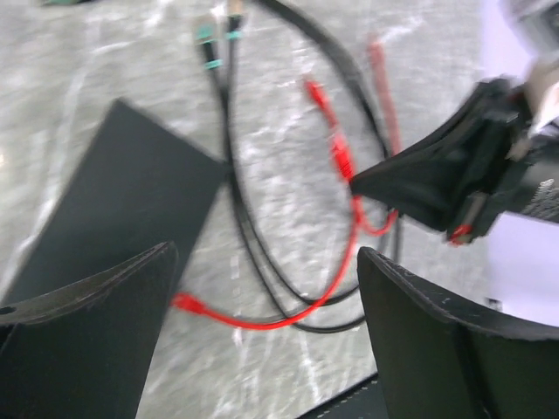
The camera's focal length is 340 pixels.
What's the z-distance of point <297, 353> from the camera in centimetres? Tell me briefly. Depth: 37.2 centimetres.
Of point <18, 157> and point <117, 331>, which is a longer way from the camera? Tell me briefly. I think point <18, 157>.
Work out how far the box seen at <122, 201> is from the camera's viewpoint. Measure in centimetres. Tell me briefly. The box seen at <122, 201> sits about 23.6 centimetres away.
